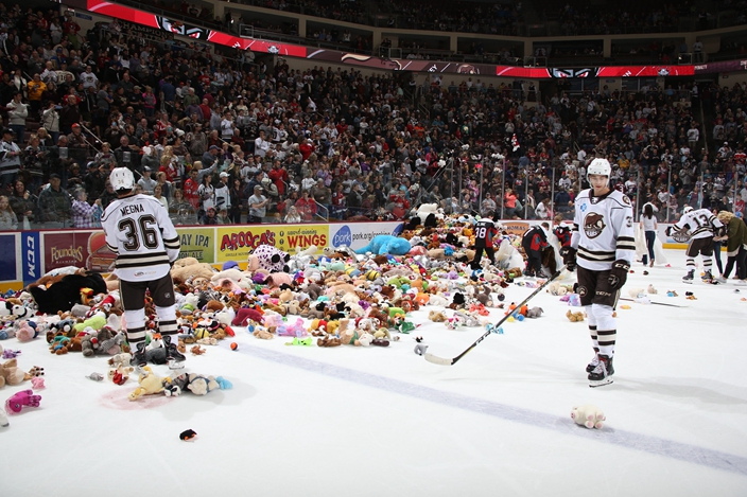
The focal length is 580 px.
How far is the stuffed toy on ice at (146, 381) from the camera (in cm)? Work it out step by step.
Edges: (147, 366), (129, 400)
True size: about 28.1 cm
Apparent size = sqrt((147 - 129)^2 + (400 - 366)^2) = 38 px
Depth = focal length * true size / apparent size = 580 * 28.1 / 38 = 428.9 cm
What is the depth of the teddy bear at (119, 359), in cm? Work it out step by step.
Edges: (108, 361), (131, 358)
True size: about 20.8 cm
Apparent size = sqrt((131 - 108)^2 + (361 - 358)^2) = 23 px
Depth = focal length * true size / apparent size = 580 * 20.8 / 23 = 524.5 cm
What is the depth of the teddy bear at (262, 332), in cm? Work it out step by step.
Edges: (248, 331), (273, 334)
True size: about 26.7 cm
Apparent size = sqrt((273 - 248)^2 + (334 - 331)^2) = 25 px
Depth = focal length * true size / apparent size = 580 * 26.7 / 25 = 619.4 cm
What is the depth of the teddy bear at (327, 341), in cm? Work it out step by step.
Edges: (316, 342), (341, 340)
True size: about 25.0 cm
Apparent size = sqrt((341 - 316)^2 + (342 - 340)^2) = 25 px
Depth = focal length * true size / apparent size = 580 * 25.0 / 25 = 580.0 cm
